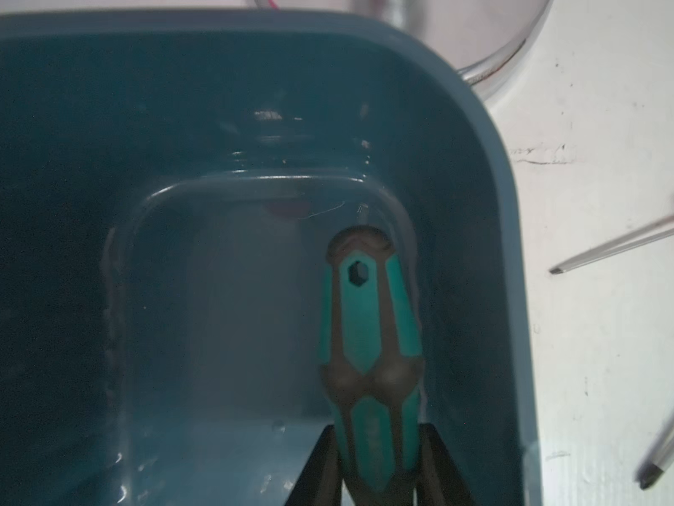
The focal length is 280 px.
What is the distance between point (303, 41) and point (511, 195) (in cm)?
6.0

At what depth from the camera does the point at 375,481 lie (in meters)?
0.068

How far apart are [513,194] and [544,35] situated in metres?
0.134

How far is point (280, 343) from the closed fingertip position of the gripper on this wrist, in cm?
5.6

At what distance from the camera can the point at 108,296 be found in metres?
0.129

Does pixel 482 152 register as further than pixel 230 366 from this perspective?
No

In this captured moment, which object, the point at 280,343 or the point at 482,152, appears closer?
the point at 482,152

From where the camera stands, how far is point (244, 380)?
0.133 meters

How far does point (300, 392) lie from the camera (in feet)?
0.430

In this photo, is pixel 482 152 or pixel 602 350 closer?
pixel 482 152

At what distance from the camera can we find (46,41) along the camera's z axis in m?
0.071

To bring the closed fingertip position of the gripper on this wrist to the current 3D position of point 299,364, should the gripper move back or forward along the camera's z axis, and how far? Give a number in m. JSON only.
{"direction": "forward", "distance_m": 0.040}

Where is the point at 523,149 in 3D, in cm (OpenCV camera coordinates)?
(9.5, -4.9, 13.7)

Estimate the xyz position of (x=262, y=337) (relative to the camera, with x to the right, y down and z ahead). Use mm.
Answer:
(-34, 38, 134)

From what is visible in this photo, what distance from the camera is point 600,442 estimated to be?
123 mm

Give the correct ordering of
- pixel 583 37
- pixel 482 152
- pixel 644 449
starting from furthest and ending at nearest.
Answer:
pixel 583 37
pixel 644 449
pixel 482 152

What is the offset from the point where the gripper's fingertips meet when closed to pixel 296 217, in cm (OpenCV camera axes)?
(-2.7, -7.1, 4.2)

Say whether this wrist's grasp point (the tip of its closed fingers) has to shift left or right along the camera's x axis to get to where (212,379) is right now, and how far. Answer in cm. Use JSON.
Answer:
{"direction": "left", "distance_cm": 6.6}

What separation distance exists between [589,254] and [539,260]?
27mm

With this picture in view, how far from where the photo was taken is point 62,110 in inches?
3.37

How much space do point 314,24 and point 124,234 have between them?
0.384 feet

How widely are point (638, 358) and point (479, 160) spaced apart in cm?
14.6

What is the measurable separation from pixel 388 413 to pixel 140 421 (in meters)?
0.125

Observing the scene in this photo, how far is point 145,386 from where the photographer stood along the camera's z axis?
0.133m

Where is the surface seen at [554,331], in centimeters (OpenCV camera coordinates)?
(10.8, 3.6, 12.9)

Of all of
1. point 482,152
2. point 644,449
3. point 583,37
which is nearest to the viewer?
point 482,152

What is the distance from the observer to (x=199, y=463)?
130mm
